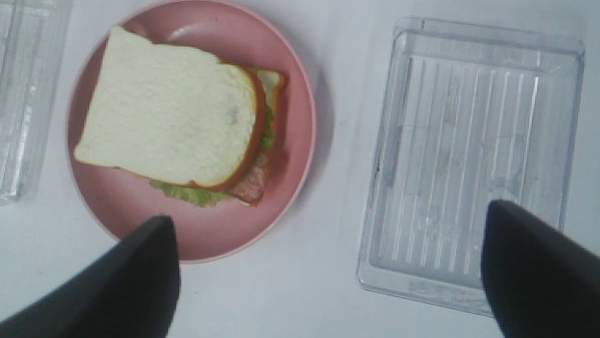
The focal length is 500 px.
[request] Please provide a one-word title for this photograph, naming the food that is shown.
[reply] Sandwich
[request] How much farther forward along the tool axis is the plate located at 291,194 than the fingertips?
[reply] Around 23.6 cm forward.
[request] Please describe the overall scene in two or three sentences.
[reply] A sandwich on white bread, with a leafy green filling visible, rests on a round pink plate on a pale surface. A clear, ridged plastic tray or container lies to the right, and part of another clear plastic item is visible at the left edge. Two dark, blurred gripper fingers appear in the lower corners.
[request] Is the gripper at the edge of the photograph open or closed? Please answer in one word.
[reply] Open
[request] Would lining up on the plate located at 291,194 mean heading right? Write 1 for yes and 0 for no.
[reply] 0
